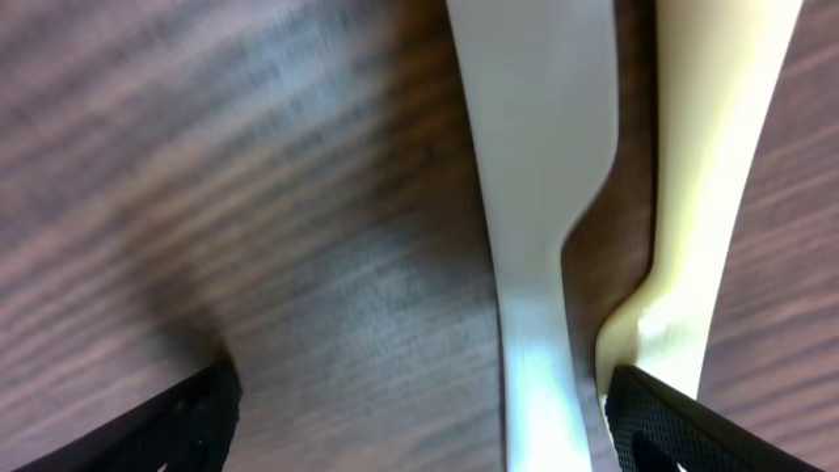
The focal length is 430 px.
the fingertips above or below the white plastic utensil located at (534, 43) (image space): Below
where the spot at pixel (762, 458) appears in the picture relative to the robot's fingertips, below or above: Below
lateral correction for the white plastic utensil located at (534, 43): Right
